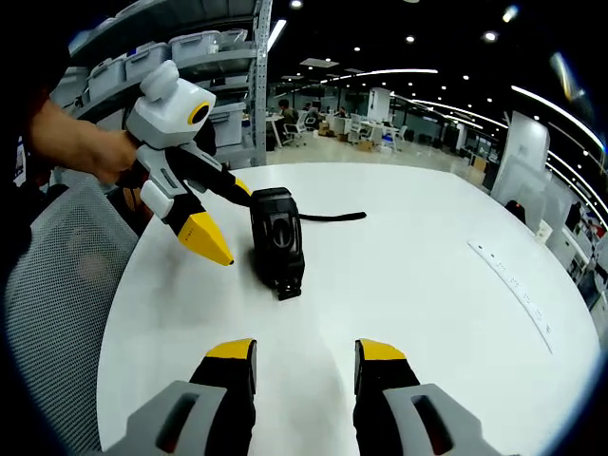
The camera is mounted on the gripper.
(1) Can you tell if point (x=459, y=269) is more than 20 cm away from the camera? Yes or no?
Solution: Yes.
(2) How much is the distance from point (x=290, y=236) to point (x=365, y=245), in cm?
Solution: 13.6 cm.
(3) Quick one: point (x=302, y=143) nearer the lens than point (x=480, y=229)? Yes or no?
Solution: No.
